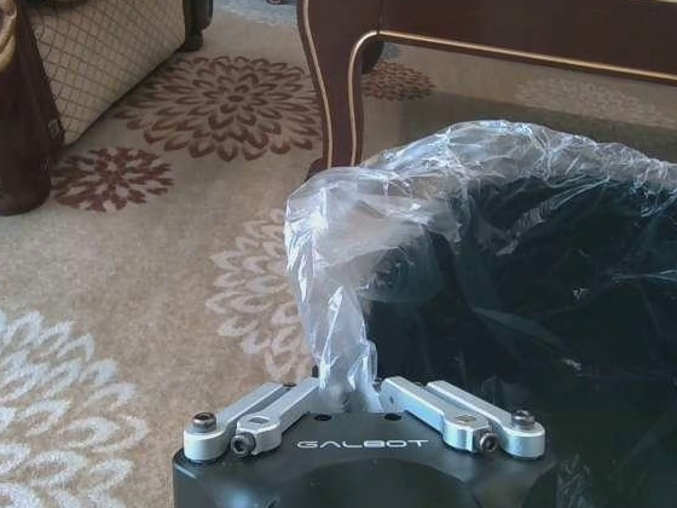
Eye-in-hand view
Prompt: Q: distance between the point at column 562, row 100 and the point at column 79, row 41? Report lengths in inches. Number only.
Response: 50.7

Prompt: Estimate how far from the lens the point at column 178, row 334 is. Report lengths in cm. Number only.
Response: 63.3

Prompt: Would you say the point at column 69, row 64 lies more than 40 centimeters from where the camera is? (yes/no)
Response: yes

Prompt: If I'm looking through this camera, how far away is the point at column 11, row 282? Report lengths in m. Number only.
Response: 0.665

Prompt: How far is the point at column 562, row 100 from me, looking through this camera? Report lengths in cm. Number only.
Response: 144.9

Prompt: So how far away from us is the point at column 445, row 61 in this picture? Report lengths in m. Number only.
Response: 1.590

